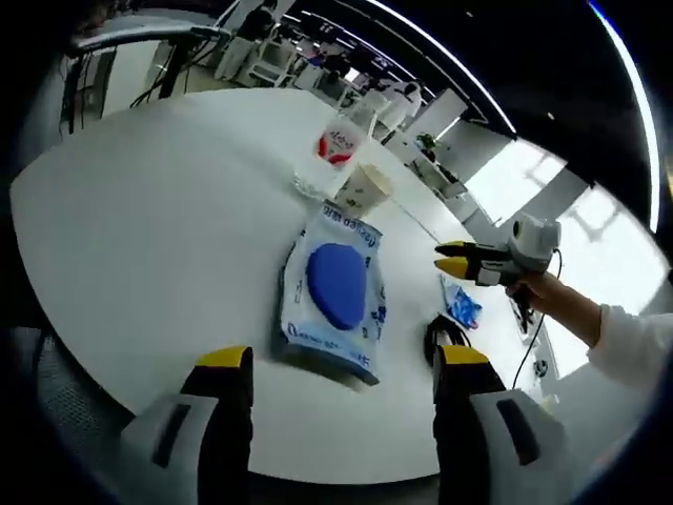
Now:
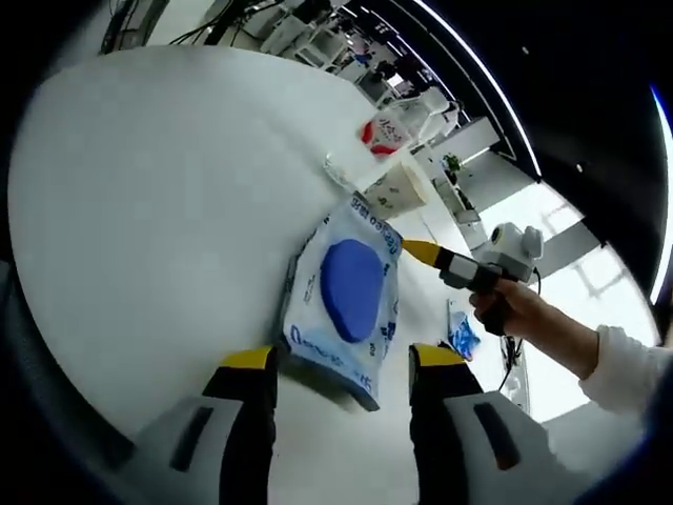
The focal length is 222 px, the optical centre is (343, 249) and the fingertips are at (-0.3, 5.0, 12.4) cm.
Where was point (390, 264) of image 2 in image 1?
[371, 256]
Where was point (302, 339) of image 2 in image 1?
[298, 332]
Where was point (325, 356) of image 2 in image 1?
[320, 343]
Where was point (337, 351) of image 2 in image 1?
[331, 338]
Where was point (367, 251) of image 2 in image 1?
[346, 250]
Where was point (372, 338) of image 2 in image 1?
[364, 322]
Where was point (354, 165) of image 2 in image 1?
[319, 176]
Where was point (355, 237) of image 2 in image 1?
[333, 240]
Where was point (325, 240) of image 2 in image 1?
[305, 250]
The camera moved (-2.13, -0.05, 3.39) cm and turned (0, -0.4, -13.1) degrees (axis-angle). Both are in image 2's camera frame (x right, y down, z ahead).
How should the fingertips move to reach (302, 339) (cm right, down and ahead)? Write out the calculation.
Match in image 1: (298, 332)
Lens distortion: too large to triangulate
Estimated depth ≈ 12.6 cm
Right of the camera ≈ -2.4 cm
Down from the camera ≈ 5.4 cm
From the fingertips = (right, down, depth) - fingertips = (-2.4, 5.4, 12.6) - (-0.3, 5.0, 12.4) = (-2.1, 0.4, 0.2) cm
Between the fingers? maybe
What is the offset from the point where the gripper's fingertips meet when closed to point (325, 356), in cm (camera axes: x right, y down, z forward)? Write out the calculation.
Match in image 1: (320, 343)
Lens distortion: small
Without the rotation = (320, 343) rotated by (0, 0.4, 13.1) degrees = (301, 335)
Shift in x = 301 - 325 = -24 px
Pixels from centre = 301 - 343 = -42 px
Depth = (focal length · move right - pixels from centre · move ahead) / shift = (222 · (-2.13) - (-42) · 3.39) / (-24) = (-472.86 - (-142.38)) / (-24) = -330.48 / (-24) = 13.8 cm
Right of the camera ≈ -1.2 cm
Down from the camera ≈ 7.2 cm
From the fingertips = (right, down, depth) - fingertips = (-1.2, 7.2, 13.8) - (-0.3, 5.0, 12.4) = (-0.9, 2.2, 1.4) cm
Between the fingers? no
